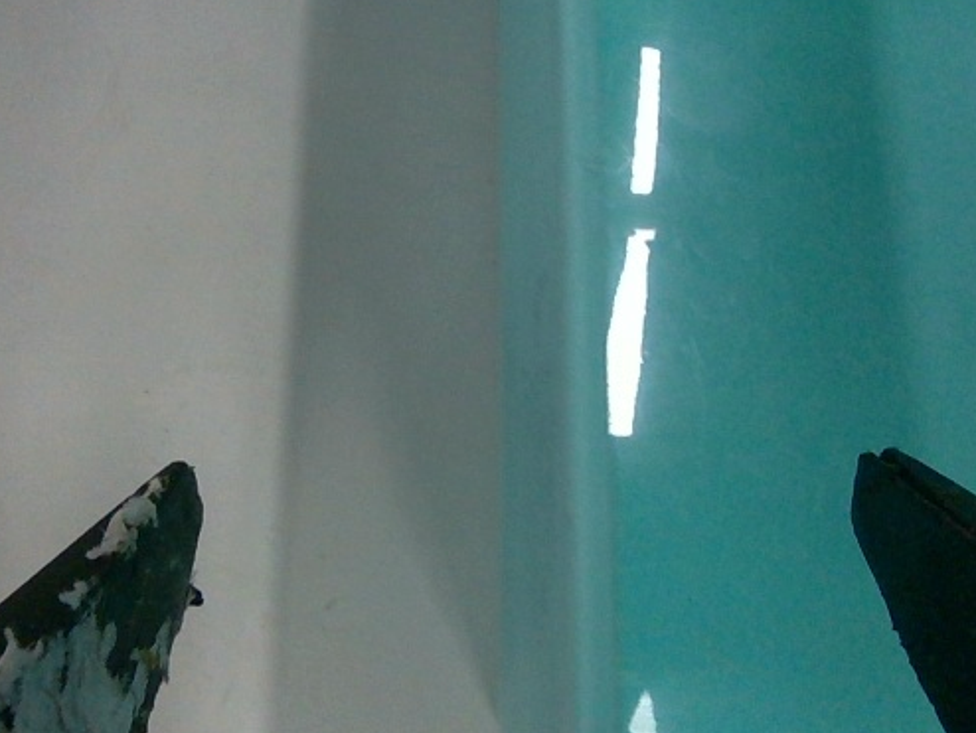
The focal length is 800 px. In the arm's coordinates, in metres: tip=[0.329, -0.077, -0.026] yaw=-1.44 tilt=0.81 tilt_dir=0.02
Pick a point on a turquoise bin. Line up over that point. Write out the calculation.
Turquoise bin: pixel (793, 34)
Where the gripper would land: (473, 503)
Offset right in the picture: about 0.085 m
Offset up in the picture: about 0.113 m
Picture right, in the arm's axes = (cos(yaw), sin(yaw)) = (cos(-1.44), sin(-1.44)) = (0.130, -0.991)
Picture up, in the arm's axes = (-sin(yaw), cos(yaw)) = (0.991, 0.130)
Move = offset right * picture right + offset up * picture up = 0.085 * (0.130, -0.991) + 0.113 * (0.991, 0.130) = (0.123, -0.070) m
Goal = tip + move = (0.329, -0.077) + (0.123, -0.070) = (0.452, -0.147) m
Length of the move = sqrt(0.123^2 + (-0.070)^2) = 0.142 m
Lined up to begin with (within 0.02 m)? 0.142 >= 0.02, so no
